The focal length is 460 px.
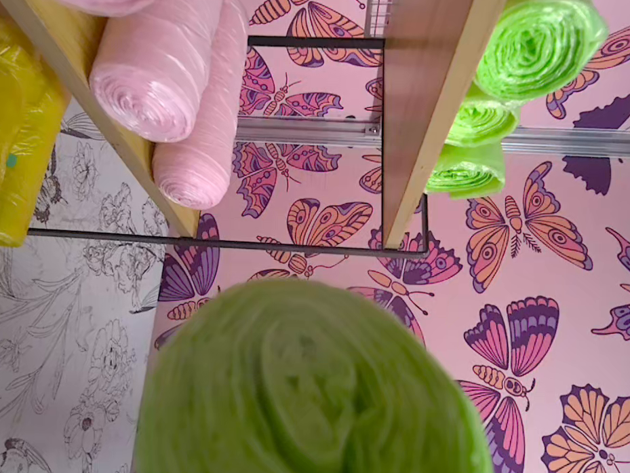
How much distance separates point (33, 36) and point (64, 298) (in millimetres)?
384

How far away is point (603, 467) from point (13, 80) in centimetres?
90.8

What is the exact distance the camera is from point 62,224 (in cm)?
48.7

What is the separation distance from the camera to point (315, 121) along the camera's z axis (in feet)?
2.977

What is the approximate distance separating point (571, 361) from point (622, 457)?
150 millimetres

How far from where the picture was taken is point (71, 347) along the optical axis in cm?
51.3

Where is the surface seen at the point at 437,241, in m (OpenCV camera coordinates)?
(0.224, 0.009, 0.860)

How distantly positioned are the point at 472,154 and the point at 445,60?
0.369 feet

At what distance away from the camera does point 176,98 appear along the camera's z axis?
0.705ft

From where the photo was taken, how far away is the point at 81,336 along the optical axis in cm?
53.4

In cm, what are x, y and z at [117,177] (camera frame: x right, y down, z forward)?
(-26.9, -7.4, 60.9)

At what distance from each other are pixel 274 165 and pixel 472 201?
1.281 ft

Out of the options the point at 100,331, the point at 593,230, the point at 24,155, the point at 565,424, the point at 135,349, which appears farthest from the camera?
the point at 593,230

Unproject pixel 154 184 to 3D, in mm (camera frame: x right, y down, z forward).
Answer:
(-106, -32, 296)

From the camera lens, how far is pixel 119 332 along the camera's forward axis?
635mm

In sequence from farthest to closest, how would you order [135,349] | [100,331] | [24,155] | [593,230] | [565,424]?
[593,230] > [565,424] > [135,349] > [100,331] > [24,155]

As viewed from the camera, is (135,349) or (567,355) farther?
(567,355)

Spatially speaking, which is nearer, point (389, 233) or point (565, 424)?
point (389, 233)

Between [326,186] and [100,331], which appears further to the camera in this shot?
[326,186]

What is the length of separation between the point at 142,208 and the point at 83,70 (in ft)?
1.671

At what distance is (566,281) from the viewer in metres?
0.834

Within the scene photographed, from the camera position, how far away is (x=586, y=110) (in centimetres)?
83.8

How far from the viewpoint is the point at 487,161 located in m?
0.294
